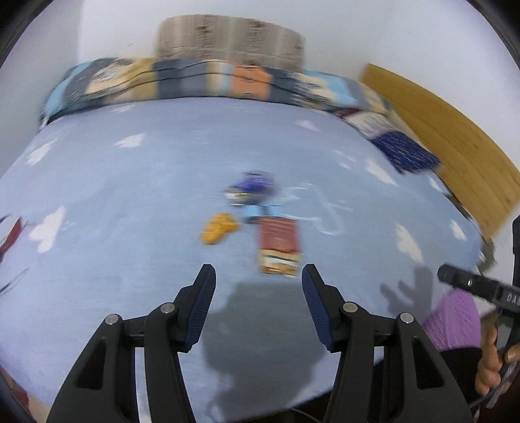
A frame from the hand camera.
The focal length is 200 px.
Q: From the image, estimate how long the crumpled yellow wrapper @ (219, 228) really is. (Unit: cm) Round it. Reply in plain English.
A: From one end to the other, the crumpled yellow wrapper @ (219, 228) is roughly 5 centimetres.
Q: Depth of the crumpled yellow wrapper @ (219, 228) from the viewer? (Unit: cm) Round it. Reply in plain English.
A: The distance between the lens and the crumpled yellow wrapper @ (219, 228) is 26 centimetres.
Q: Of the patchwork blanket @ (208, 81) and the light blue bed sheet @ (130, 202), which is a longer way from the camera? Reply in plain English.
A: Of the patchwork blanket and the light blue bed sheet, the one sitting further away is the patchwork blanket.
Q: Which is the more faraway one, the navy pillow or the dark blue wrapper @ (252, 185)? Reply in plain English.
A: When the navy pillow and the dark blue wrapper @ (252, 185) are compared by camera distance, the farther is the navy pillow.
